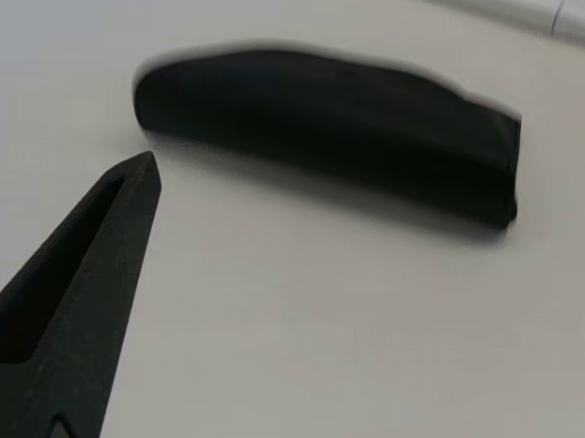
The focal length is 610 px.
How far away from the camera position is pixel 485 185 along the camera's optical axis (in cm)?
23.7

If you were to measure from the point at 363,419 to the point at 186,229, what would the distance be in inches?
4.56

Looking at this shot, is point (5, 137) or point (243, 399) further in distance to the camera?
point (5, 137)

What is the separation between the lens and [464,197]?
243 millimetres

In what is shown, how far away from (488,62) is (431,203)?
12.3 centimetres

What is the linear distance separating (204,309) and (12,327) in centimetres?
16.3

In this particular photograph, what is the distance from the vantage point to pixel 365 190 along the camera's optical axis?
0.277 metres

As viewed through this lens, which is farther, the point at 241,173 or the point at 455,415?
the point at 241,173

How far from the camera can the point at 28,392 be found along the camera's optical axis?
0.072m

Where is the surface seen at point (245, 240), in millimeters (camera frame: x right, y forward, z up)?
(-19, 265, -9)

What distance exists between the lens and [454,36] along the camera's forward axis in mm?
350

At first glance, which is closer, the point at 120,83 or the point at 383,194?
the point at 383,194

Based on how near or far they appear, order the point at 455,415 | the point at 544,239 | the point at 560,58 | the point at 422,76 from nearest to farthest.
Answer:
the point at 455,415
the point at 544,239
the point at 422,76
the point at 560,58

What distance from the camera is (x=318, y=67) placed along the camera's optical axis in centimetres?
28.3

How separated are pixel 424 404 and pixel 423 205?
0.087 meters

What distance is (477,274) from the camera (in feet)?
0.788

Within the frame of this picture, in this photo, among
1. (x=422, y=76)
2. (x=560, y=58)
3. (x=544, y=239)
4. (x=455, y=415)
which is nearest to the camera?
(x=455, y=415)

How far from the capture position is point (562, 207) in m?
0.257

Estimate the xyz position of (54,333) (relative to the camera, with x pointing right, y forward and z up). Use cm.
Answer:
(-2.9, 7.9, -1.4)

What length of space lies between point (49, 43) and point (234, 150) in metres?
0.177

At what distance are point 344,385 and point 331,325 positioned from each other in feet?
0.081

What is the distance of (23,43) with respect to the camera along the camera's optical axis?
38.9 cm

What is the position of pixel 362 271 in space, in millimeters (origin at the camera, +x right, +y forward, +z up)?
(29, 248, -21)
